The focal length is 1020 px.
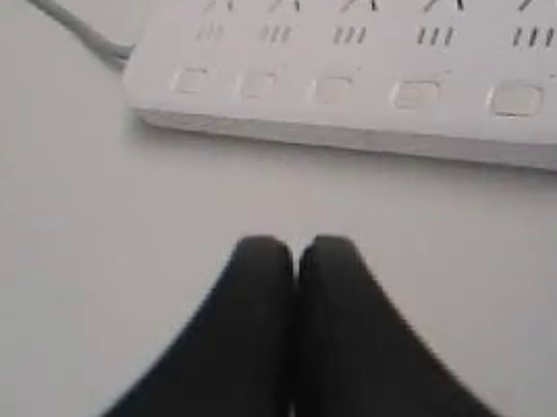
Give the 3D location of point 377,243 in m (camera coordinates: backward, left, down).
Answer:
(-0.390, -0.037, 0.013)

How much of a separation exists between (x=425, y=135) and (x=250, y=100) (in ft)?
0.30

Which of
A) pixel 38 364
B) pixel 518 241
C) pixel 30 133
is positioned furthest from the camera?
pixel 30 133

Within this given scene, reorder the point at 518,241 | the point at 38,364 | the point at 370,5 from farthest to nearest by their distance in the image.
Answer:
1. the point at 38,364
2. the point at 370,5
3. the point at 518,241

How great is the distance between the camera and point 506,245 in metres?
0.36

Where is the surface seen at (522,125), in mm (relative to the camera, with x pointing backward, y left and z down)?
(-343, -82, -28)

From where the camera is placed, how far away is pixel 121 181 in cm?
48.8

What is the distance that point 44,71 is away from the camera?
22.13 inches

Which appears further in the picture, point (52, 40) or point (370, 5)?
point (52, 40)

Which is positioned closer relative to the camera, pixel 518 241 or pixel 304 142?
pixel 518 241

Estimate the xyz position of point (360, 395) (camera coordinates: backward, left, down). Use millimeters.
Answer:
(-84, -6, 15)

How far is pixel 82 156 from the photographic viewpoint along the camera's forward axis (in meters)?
0.51

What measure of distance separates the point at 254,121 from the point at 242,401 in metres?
0.35

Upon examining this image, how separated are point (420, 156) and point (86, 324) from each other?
17.6 centimetres

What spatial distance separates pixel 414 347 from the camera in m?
0.09

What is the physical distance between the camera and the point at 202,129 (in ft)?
1.50

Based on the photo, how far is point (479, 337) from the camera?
35.3 centimetres

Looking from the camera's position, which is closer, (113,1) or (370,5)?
(370,5)

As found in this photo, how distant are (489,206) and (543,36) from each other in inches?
2.49

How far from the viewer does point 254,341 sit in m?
0.09

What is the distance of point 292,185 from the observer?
1.394 ft

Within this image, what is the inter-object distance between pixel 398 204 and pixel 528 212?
0.174 ft
